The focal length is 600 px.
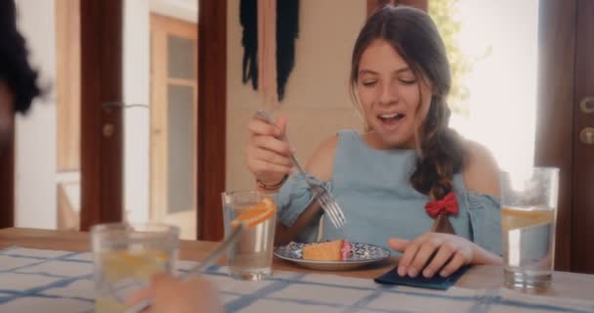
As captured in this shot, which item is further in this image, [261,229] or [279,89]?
[279,89]

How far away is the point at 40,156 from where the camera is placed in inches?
156

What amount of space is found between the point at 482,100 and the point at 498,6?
413 millimetres

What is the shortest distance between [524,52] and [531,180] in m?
1.81

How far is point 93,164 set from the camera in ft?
10.9

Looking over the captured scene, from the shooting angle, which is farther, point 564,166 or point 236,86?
point 236,86

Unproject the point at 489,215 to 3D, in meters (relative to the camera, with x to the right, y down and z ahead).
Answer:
(0.46, 0.14, 1.42)

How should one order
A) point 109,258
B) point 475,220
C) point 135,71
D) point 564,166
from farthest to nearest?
point 135,71 → point 564,166 → point 475,220 → point 109,258

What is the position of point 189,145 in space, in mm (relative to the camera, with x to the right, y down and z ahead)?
(-1100, -114, 6148)

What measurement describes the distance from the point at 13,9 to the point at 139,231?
4.88 feet

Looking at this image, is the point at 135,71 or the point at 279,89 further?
the point at 135,71

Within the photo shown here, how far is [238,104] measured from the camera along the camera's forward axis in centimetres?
301

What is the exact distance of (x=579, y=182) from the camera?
236 cm

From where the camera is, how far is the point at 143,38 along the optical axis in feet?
16.9

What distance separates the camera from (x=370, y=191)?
1634 mm

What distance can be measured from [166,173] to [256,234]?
498cm

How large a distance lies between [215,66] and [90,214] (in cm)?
111

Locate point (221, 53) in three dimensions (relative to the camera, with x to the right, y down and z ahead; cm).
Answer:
(-38, -52, 302)

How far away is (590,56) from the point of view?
2336 millimetres

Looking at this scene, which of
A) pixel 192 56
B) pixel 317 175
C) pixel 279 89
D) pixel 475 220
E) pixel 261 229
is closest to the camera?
pixel 261 229

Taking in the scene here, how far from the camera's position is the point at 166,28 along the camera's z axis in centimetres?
556

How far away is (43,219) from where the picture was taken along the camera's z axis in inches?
157

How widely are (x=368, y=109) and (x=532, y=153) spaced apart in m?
1.13
